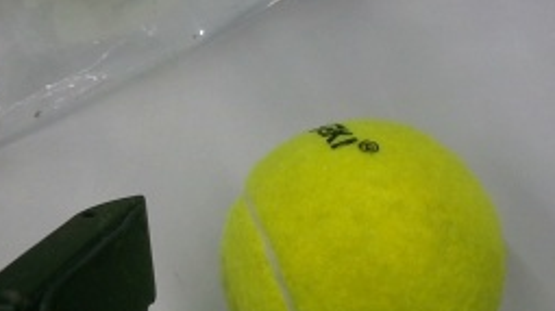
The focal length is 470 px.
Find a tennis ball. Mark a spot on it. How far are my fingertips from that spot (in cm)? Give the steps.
Where the fingertips would meet: pixel (363, 214), depth: about 11.2 cm
Tennis ball: pixel (362, 268), depth: about 8.4 cm
Ahead = object depth - fingertip depth = 8.4 - 11.2 = -2.8 cm
Right of the fingertips: about -0.2 cm
Down from the fingertips: about 0.8 cm
Straight-line distance = sqrt(ahead^2 + right^2 + down^2) = sqrt((-2.8)^2 + (-0.2)^2 + 0.8^2) = 2.9 cm
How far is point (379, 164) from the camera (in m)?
0.091
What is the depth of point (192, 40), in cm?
18.5
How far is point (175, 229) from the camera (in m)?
0.153
